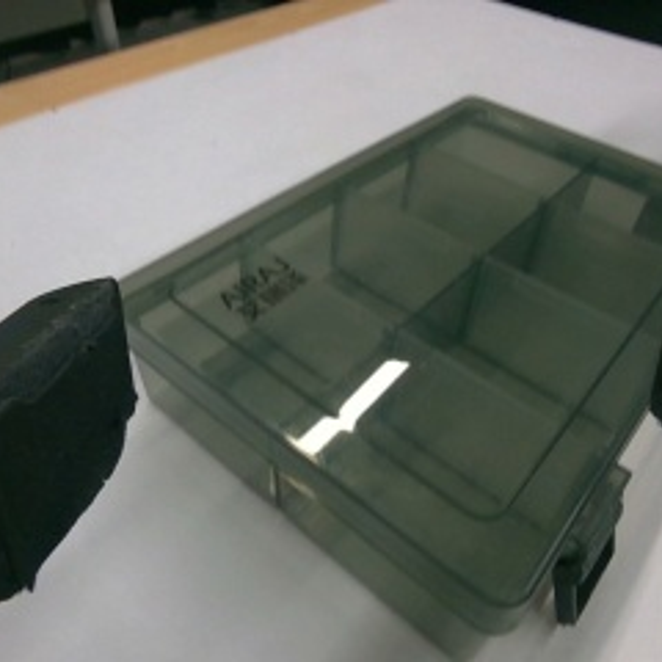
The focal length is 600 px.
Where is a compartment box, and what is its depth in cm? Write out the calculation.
Pixel: (395, 340)
Endpoints: (208, 238), (628, 440)
Span in pixels = √((628 - 208)² + (440 - 238)²) = 466 px
Physical span ≈ 13.2 cm
Depth = focal length × physical span / span in pixels = 600 × 13.2 / 466 = 17.0 cm
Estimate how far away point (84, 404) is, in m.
0.077
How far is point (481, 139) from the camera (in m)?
0.269
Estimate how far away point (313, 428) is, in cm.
13.9
